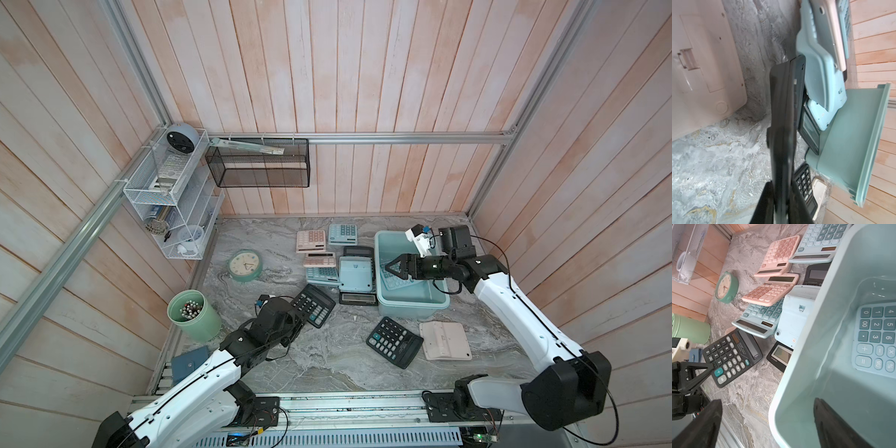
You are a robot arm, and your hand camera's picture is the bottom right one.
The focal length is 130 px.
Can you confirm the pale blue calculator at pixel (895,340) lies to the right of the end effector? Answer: Yes.
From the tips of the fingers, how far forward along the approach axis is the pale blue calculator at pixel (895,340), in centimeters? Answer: Still 11.3 centimeters.
